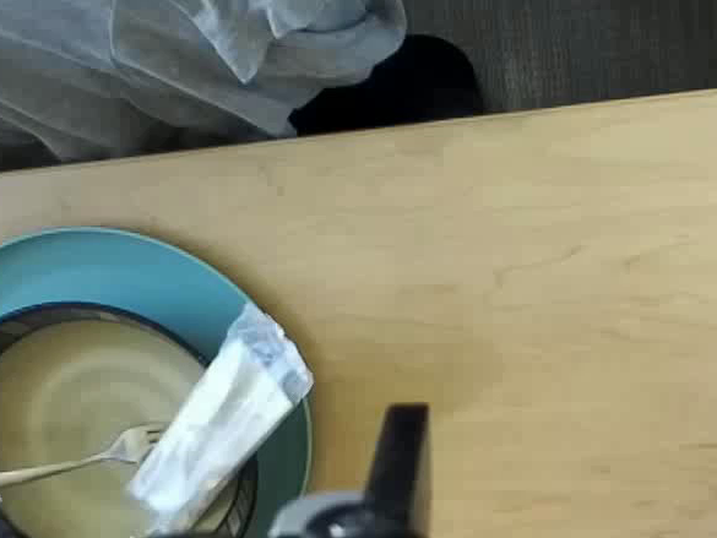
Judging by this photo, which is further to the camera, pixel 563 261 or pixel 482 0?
pixel 482 0

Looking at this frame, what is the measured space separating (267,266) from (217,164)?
2.73 inches

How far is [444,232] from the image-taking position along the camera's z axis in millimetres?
570

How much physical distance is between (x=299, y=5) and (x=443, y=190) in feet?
0.444

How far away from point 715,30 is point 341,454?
3.188 ft

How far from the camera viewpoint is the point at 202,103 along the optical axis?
0.640m

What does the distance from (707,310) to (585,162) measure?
0.125 meters

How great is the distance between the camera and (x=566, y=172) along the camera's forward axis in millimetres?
551

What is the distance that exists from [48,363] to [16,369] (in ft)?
0.068

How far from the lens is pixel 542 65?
1329 millimetres

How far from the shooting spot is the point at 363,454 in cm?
60.8

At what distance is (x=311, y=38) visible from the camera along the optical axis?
573 mm

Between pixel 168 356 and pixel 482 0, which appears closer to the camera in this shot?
pixel 168 356

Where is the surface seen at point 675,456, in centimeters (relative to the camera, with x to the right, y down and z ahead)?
(21.3, 12.6, 57.7)

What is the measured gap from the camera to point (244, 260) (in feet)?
1.948

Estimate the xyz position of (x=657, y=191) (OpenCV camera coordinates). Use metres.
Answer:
(0.186, -0.049, 0.544)

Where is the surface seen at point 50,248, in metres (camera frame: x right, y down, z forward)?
(-0.189, -0.012, 0.603)

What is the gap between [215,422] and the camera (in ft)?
1.608

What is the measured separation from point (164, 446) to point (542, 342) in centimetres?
23.9

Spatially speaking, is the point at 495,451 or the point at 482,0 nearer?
the point at 495,451

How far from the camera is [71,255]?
1.977 feet
